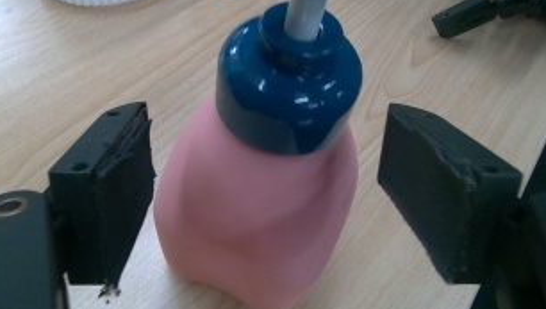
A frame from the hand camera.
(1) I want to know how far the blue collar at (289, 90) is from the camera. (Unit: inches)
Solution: Roughly 4 inches.
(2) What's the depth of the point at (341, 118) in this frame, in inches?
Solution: The depth is 4 inches.
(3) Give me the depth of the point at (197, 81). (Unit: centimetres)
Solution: That's 26 centimetres.
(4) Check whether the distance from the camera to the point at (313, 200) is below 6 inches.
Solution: yes
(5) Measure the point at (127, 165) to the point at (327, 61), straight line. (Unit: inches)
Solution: Straight line: 2 inches.
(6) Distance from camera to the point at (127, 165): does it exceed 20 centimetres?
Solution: no
